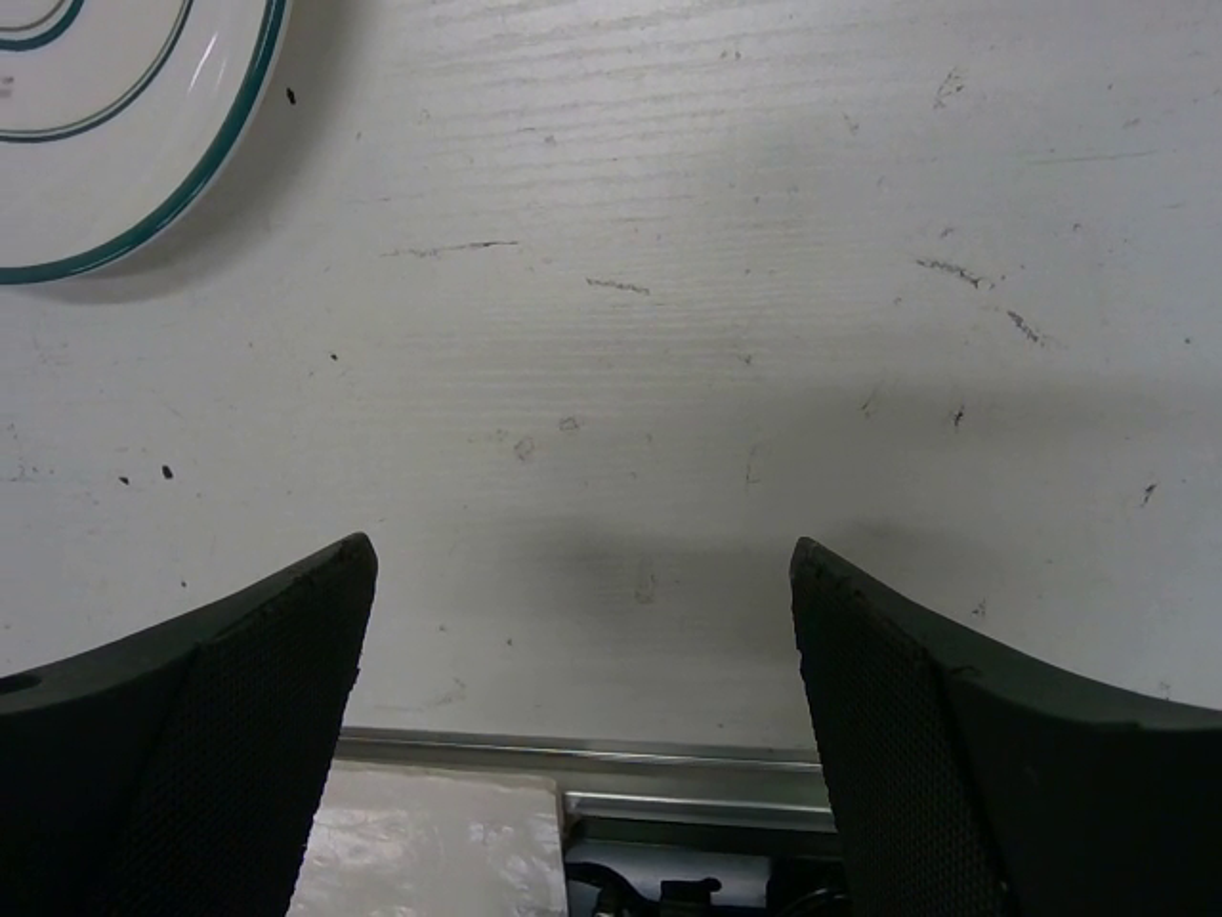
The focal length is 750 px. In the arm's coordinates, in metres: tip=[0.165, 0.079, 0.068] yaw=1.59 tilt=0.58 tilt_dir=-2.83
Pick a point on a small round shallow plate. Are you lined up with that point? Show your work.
Small round shallow plate: at (128, 96)
Where the gripper would land: (629, 460)
Error right in the picture ≈ -0.123 m
Error up in the picture ≈ 0.090 m
Picture right, in the arm's axes = (cos(yaw), sin(yaw)) = (cos(1.59), sin(1.59)) = (-0.019, 1.000)
Picture up, in the arm's axes = (-sin(yaw), cos(yaw)) = (-1.000, -0.019)
Move = error right * picture right + error up * picture up = -0.123 * (-0.019, 1.000) + 0.090 * (-1.000, -0.019) = (-0.088, -0.125) m
Target = tip + move = (0.165, 0.079) + (-0.088, -0.125) = (0.077, -0.046) m
Length of the move = sqrt((-0.088)^2 + (-0.125)^2) = 0.153 m
Lined up (within 0.02 m)? 0.153 >= 0.02, so no
